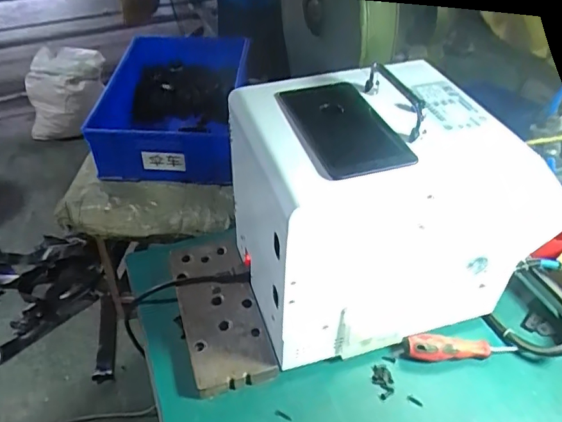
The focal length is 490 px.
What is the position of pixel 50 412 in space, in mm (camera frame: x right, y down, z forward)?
(-705, 615, 1475)

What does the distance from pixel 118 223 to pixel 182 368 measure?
67.5cm

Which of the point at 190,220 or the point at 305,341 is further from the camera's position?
the point at 190,220

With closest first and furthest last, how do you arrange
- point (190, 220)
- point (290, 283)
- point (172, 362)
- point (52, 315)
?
point (290, 283)
point (172, 362)
point (190, 220)
point (52, 315)

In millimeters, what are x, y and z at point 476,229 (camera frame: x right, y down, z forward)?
(209, 20, 540)

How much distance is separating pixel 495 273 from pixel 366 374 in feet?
0.655

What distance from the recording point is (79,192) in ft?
4.097

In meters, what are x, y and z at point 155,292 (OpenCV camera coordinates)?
(-0.181, 0.117, 0.703)

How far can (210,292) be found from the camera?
68.2 cm

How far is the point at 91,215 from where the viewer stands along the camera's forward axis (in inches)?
48.01

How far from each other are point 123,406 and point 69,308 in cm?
48.4

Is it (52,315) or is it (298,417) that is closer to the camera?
(298,417)

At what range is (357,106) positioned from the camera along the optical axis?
0.540 meters

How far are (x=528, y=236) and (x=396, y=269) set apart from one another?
0.544 ft

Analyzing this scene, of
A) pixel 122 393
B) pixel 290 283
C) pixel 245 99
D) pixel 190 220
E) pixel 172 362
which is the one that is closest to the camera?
pixel 290 283

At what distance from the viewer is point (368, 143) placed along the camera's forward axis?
0.477 metres

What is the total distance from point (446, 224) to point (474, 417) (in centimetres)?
24.7

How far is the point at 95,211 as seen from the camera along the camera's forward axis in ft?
4.017

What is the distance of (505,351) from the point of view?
2.131ft

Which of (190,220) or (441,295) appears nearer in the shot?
(441,295)

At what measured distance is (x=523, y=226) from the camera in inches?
22.28

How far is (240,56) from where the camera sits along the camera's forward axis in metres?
1.462

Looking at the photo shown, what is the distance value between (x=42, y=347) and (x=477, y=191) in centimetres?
156.2
